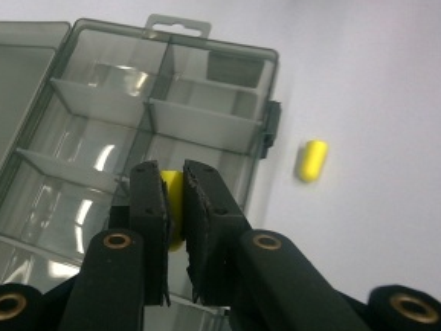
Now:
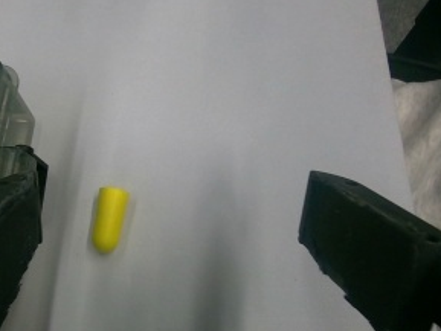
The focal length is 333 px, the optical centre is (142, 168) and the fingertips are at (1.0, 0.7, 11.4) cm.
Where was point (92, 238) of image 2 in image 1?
[296, 173]
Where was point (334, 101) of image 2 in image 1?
out of view
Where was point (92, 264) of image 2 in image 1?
[295, 189]
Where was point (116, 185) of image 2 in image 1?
[319, 140]
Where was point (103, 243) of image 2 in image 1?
[309, 174]
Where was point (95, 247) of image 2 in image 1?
[299, 178]
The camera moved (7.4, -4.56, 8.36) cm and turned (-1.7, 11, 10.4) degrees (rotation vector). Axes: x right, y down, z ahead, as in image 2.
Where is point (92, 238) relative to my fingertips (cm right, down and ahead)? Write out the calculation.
Match in image 1: (296, 173)
Lens distortion: small
Without the rotation = (296, 173) rotated by (1.7, -11, -10.4) degrees = (222, 143)
Shift in x = 222 - 92 = 130 px
Pixels from centre = 222 - 142 = 80 px
Depth = (focal length * move right - pixels from centre * move ahead) / shift = (333 * 7.4 - 80 * 8.36) / 130 = (2464.2 - 668.8) / 130 = 1795.4 / 130 = 13.8 cm
Right of the camera = (x - centre x) * depth / focal length = (92 - 142) * 13.8 / 333 = -2.1 cm
Down from the camera = (y - centre y) * depth / focal length = (238 - 168) * 13.8 / 333 = 2.9 cm
From the fingertips = (right, down, depth) - fingertips = (-2.1, 2.9, 13.8) - (1.0, 0.7, 11.4) = (-3.1, 2.2, 2.4) cm
Between the fingers? no
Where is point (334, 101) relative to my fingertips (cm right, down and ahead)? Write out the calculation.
Match in image 1: out of view, so can't triangulate
Estimated depth ≈ 15.5 cm
Right of the camera ≈ 9.1 cm
Down from the camera ≈ -3.1 cm
From the fingertips = (right, down, depth) - fingertips = (9.1, -3.1, 15.5) - (1.0, 0.7, 11.4) = (8.1, -3.8, 4.1) cm
Between the fingers? no
